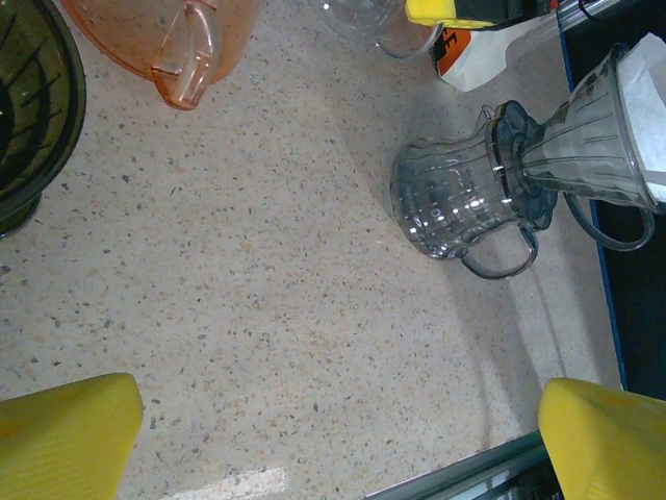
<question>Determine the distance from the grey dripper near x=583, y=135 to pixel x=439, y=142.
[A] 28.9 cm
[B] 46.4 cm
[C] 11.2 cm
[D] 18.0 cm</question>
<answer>C</answer>
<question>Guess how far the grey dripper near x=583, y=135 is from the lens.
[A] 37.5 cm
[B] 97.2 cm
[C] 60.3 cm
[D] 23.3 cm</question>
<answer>D</answer>
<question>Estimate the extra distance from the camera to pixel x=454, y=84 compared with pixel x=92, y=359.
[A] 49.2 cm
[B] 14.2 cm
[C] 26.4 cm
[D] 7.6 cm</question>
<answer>C</answer>
